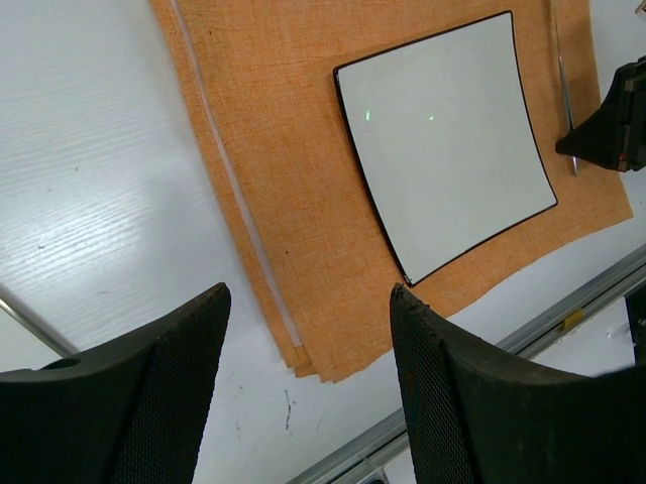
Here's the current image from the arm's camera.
<question>Depth estimate for the point at (x=4, y=219), please.</question>
<answer>approx. 28.4 centimeters</answer>
<question>Depth estimate for the point at (x=501, y=317), please.</question>
<answer>approx. 46.7 centimeters</answer>
<question>Depth estimate for the point at (x=56, y=416), please.</question>
<answer>approx. 5.5 centimeters</answer>
<question>Depth estimate for the point at (x=337, y=422), please.</question>
<answer>approx. 40.2 centimeters</answer>
<question>Depth estimate for the point at (x=482, y=192), please.</question>
<answer>approx. 41.7 centimeters</answer>
